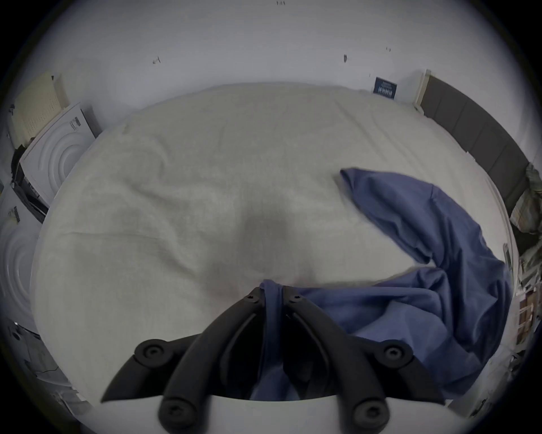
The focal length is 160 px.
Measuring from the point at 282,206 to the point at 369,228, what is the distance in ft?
0.342

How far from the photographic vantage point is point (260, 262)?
0.472 ft

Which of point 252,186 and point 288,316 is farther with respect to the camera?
point 252,186

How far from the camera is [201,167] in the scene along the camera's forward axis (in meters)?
0.212

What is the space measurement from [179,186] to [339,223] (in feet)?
0.678

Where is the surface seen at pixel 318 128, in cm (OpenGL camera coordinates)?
(9.2, 17.3, -27.4)

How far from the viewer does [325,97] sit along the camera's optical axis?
424 millimetres

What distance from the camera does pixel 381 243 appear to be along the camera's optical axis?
5.97 inches

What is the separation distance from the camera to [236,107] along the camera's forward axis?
349mm

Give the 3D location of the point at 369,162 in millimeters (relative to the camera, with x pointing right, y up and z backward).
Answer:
(160, 90, -223)

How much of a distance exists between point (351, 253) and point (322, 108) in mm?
389

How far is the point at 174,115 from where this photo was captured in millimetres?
365

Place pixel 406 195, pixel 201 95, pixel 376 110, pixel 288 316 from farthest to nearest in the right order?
pixel 201 95 > pixel 376 110 > pixel 406 195 > pixel 288 316

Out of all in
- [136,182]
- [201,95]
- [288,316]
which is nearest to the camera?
[288,316]

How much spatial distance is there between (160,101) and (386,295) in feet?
3.750

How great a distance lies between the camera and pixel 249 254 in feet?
0.485

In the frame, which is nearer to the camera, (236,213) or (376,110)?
(236,213)

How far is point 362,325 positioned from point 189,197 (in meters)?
0.236

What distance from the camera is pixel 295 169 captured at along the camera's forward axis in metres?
0.208

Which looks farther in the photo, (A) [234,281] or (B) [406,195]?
(B) [406,195]

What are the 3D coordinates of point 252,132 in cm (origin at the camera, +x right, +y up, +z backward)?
(-3.4, 15.4, -26.3)

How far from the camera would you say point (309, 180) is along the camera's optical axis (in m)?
0.197

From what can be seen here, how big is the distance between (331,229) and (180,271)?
0.160 meters
